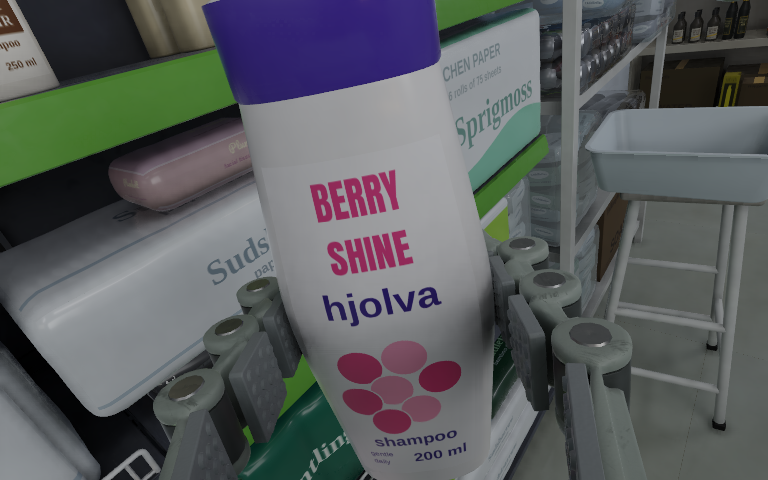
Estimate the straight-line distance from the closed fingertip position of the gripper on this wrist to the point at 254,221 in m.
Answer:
0.288

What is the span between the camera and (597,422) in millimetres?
68

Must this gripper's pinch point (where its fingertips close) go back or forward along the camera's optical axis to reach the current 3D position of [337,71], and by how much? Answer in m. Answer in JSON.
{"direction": "back", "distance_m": 0.064}

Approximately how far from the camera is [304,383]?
47.8 centimetres

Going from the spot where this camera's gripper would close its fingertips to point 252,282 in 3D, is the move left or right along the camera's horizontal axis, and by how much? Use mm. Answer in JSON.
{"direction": "left", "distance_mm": 47}

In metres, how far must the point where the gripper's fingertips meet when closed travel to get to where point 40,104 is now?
0.264

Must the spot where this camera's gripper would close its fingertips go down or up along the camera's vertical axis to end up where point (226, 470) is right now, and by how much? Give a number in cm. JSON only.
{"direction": "down", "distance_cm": 3.4}

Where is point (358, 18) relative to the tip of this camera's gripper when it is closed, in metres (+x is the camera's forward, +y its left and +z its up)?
(-0.069, 0.008, 0.057)

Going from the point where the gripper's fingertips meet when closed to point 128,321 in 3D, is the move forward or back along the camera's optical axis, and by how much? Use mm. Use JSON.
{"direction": "forward", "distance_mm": 184}

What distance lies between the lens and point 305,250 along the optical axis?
0.342 feet

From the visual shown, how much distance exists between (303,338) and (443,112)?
7.2 centimetres

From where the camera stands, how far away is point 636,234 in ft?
6.421

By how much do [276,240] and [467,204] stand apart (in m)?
0.049

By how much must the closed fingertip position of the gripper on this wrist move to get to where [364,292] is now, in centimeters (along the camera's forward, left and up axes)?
(-4.1, 0.8, 0.2)

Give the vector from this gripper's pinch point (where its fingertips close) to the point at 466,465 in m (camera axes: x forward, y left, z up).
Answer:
(0.002, -0.026, -0.065)

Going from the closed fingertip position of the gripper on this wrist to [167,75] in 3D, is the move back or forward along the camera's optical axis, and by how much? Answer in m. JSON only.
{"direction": "forward", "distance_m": 0.167}

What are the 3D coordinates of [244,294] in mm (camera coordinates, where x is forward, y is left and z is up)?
(136, 45, -17)

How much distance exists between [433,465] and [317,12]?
142mm

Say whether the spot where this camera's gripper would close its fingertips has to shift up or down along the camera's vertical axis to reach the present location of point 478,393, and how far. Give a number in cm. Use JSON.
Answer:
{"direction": "down", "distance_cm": 3.3}

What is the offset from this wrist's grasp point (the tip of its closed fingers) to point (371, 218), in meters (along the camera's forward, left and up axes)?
(-0.050, 0.006, 0.020)
